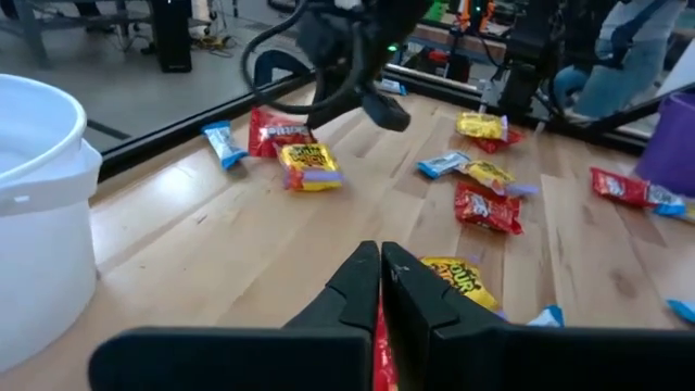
If x-coordinates increased from the right edge toward the left edge, would the yellow packet seen at [454, 269] have a higher x-coordinate than the red packet seen at [276, 131]? -> No.
To pass between the red packet seen at [276, 131] and the yellow packet seen at [454, 269] without going around either, which side of the red packet seen at [276, 131] should the fingers skim past, left or right? -> Right.
In a depth map from this camera where larger values mean farther, would the yellow packet seen at [454, 269] have a larger value than the red packet seen at [276, 131]? -> No.
In the camera's view, would moving the gripper a little to the left bring it sideways nearer to the yellow candy seen at [307, 159]? -> Yes.
